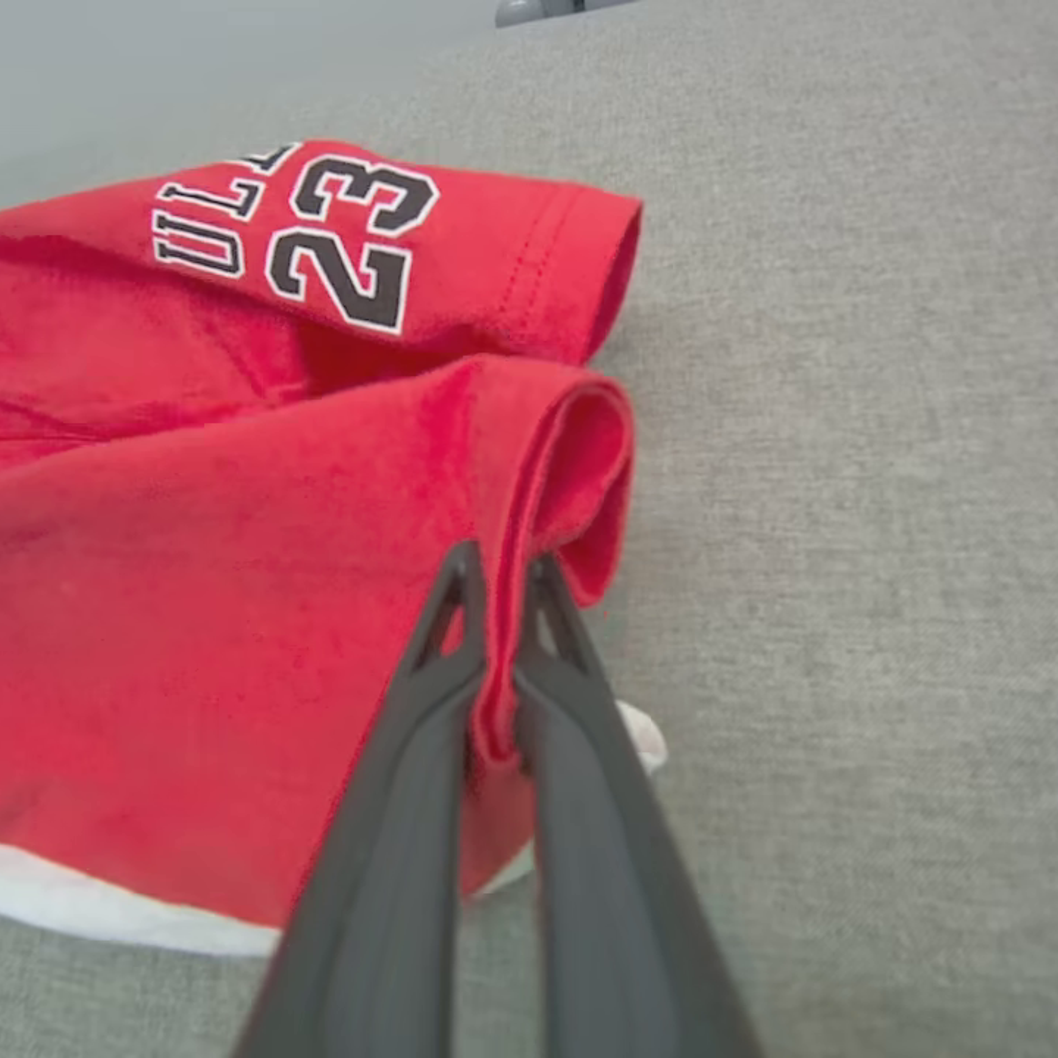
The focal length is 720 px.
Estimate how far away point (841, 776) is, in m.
0.13
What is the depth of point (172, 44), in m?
0.61
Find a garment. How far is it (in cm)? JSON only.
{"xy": [16, 575], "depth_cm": 14.9}
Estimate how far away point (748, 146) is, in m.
0.22
